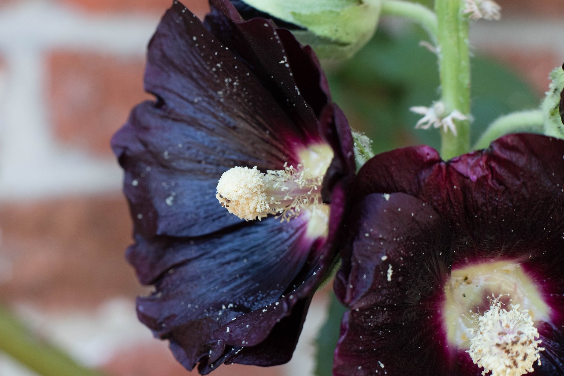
<question>The hairy green stem at (511, 126) or the flower petal at (392, 289), farther from camera? Reply in plain English.</question>
<answer>Between the hairy green stem at (511, 126) and the flower petal at (392, 289), the greater distance from the camera belongs to the hairy green stem.</answer>
<question>Estimate the camera's range to the dark crimson petal at (217, 281). Reply in plain English.</question>
<answer>In this image, the depth of the dark crimson petal at (217, 281) is roughly 24.6 centimetres.</answer>
<question>What distance is there between the flower petal at (392, 289) and the dark crimson petal at (217, 281)? Reply in plain English.</question>
<answer>Going straight from the flower petal at (392, 289) to the dark crimson petal at (217, 281) covers 6.3 centimetres.</answer>
<question>Check if the point at (494, 173) is closer to camera than the point at (202, 206).</question>
<answer>Yes.</answer>
<question>please estimate depth for the stigma at (269, 191)
Reply in plain English.</question>
<answer>The stigma at (269, 191) sits 24.9 centimetres from the camera.</answer>
<question>So how far is the stigma at (269, 191) from the hairy green stem at (511, 126)? Reply in plain English.</question>
<answer>The vector from the stigma at (269, 191) to the hairy green stem at (511, 126) has a length of 6.6 centimetres.</answer>
